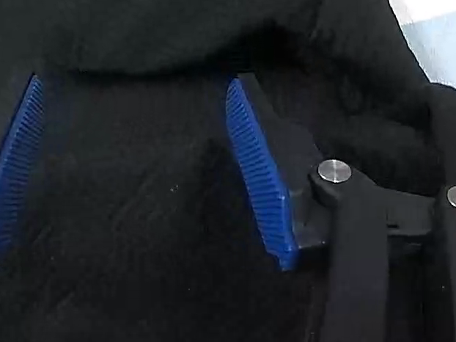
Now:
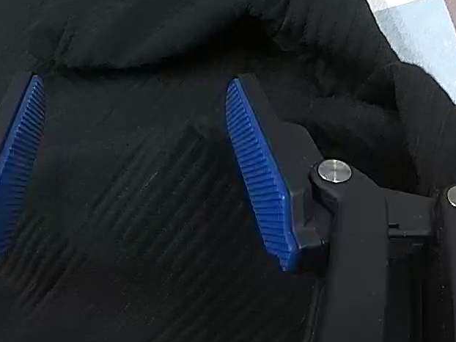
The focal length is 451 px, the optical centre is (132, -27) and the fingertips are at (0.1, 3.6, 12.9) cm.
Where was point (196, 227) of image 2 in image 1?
[210, 237]
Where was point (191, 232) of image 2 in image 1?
[205, 242]
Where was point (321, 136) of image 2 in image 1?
[347, 157]
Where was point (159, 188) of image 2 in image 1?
[175, 198]
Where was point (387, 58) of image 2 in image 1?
[416, 76]
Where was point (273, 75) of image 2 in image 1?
[302, 92]
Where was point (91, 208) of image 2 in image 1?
[105, 222]
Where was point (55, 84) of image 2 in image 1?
[65, 87]
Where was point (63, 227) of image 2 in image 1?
[75, 240]
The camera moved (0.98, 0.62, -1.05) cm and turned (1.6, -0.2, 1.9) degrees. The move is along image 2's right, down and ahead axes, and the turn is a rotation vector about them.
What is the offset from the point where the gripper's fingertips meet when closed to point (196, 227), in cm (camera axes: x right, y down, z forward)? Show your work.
Match in image 1: (210, 237)
Lens distortion: too large to triangulate
Depth ≈ 13.9 cm
Right of the camera ≈ 2.2 cm
Down from the camera ≈ 8.9 cm
Offset = (right, down, depth) - fingertips = (2.2, 8.9, 13.9) - (0.1, 3.6, 12.9) = (2.1, 5.3, 1.0) cm
Would closing now pinch that exact spot? no
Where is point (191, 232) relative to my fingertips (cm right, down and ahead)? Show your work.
Match in image 1: (205, 242)
Lens distortion: too large to triangulate
Depth ≈ 13.8 cm
Right of the camera ≈ 2.1 cm
Down from the camera ≈ 9.1 cm
Offset = (right, down, depth) - fingertips = (2.1, 9.1, 13.8) - (0.1, 3.6, 12.9) = (2.0, 5.5, 0.9) cm
Would closing now pinch that exact spot? no
